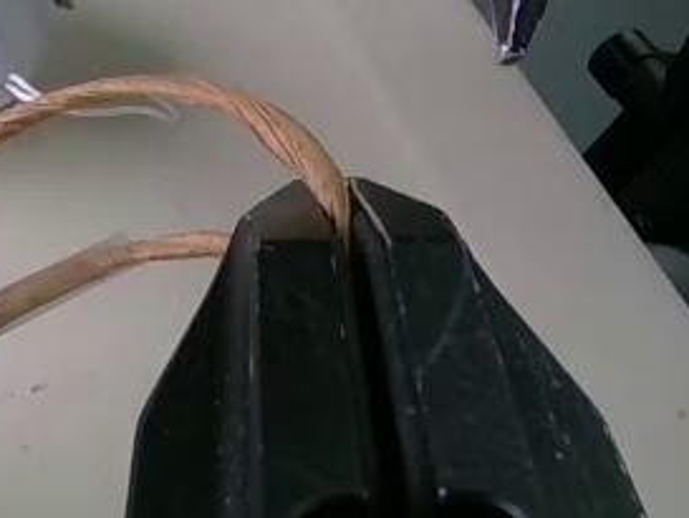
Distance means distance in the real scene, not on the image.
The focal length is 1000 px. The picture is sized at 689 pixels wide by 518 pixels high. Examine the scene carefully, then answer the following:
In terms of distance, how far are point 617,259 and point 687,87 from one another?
0.417 metres

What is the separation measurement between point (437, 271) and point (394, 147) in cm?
19.5

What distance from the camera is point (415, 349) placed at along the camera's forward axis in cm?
7.0

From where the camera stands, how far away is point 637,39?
2.268 feet

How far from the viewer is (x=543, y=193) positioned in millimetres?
270

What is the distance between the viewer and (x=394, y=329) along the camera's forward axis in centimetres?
7.1

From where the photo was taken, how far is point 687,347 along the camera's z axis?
250 millimetres

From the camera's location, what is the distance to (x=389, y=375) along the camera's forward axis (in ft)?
0.227

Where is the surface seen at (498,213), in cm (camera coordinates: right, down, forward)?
(3.8, -1.2, 26.3)

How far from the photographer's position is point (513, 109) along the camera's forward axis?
0.289 meters

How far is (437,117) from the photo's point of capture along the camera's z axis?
0.281 meters

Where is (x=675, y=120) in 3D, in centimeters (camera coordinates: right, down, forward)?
(21.8, -9.3, 68.6)

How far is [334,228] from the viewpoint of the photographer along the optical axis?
8.5cm

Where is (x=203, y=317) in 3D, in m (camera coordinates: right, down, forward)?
(-0.011, 0.004, 0.076)
